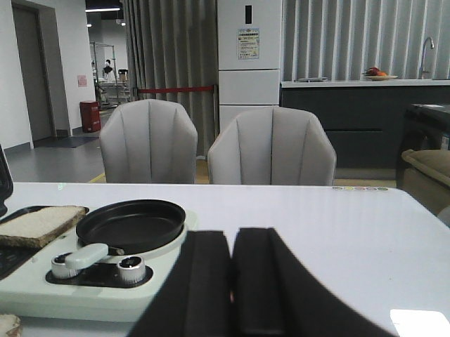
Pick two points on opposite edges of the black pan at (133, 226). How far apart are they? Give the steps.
True span: about 15.6 cm
Edge pixels: (78, 237), (185, 216)
Span in pixels = sqrt((185 - 78)^2 + (237 - 216)^2) = 109 px
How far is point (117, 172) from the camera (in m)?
1.77
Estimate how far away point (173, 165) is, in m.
1.85
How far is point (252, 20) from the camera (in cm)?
311.7
